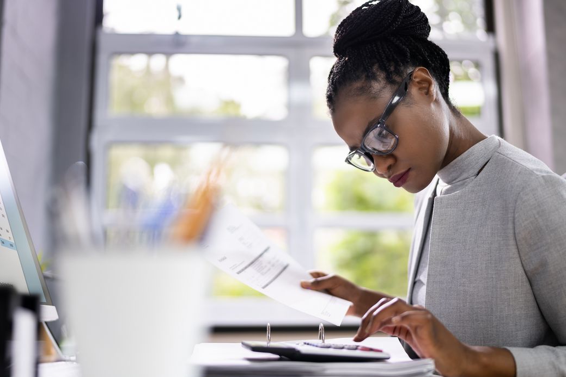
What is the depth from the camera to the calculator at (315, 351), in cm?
59.4
